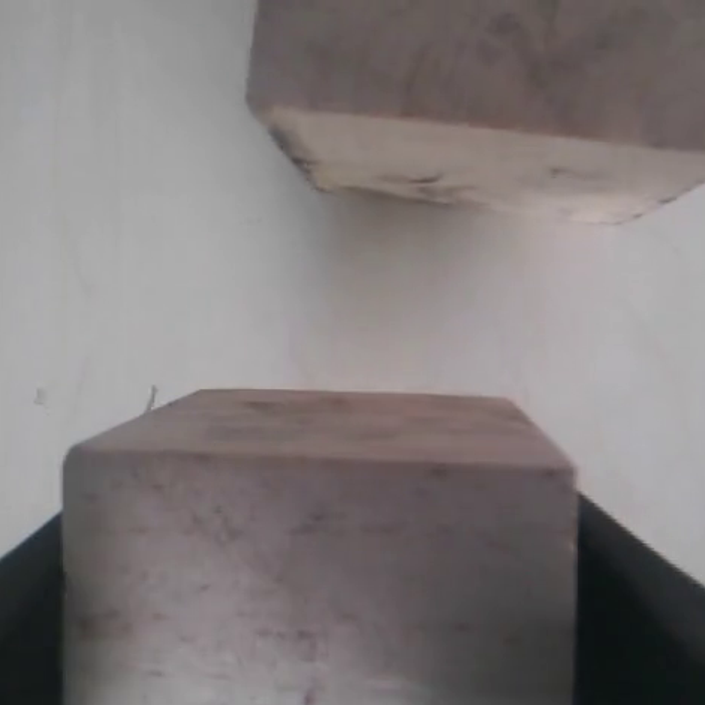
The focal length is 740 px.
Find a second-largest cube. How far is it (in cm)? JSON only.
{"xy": [315, 556], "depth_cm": 8.0}
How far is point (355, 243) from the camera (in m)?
0.192
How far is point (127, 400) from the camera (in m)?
0.202
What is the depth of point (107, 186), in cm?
20.2
